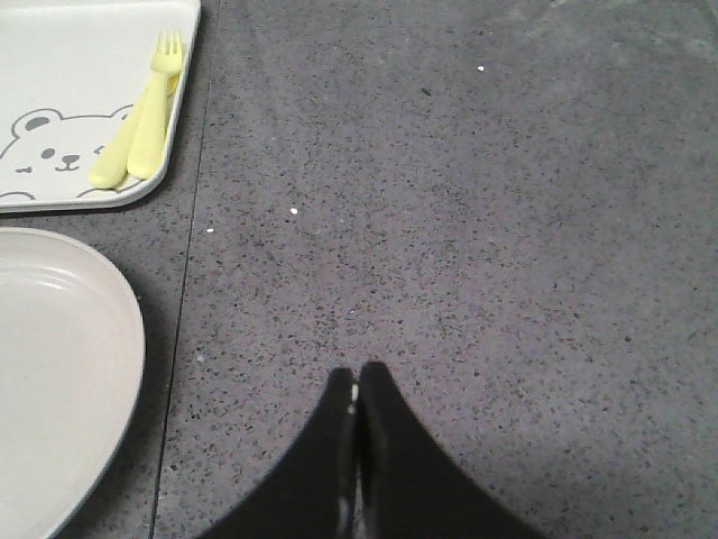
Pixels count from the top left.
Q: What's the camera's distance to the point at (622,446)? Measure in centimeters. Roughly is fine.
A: Approx. 26 cm
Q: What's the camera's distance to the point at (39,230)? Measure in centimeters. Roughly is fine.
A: Approx. 31 cm
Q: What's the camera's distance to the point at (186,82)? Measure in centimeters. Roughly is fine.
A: Approx. 44 cm
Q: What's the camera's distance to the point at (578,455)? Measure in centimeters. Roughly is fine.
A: Approx. 26 cm
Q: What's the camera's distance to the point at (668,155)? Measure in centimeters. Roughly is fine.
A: Approx. 38 cm
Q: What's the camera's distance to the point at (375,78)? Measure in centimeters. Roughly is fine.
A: Approx. 45 cm
